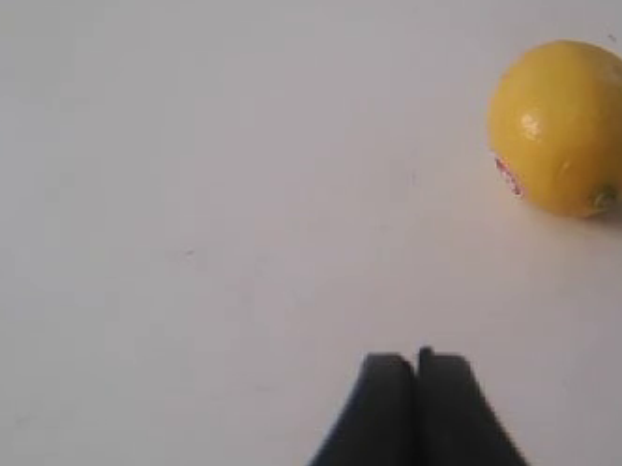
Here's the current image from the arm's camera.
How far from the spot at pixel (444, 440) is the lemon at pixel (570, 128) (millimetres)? 207 millimeters
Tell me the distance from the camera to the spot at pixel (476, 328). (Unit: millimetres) 286 millimeters
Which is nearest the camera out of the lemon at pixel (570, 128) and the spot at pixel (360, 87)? The lemon at pixel (570, 128)
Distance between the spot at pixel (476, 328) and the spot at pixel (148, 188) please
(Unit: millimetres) 142 millimeters
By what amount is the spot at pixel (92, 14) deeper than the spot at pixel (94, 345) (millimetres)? 157 millimeters
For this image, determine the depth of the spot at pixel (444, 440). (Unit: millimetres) 93 millimeters
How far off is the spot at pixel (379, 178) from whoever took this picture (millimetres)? 344 millimeters
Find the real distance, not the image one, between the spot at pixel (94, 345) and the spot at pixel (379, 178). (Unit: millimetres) 115 millimeters
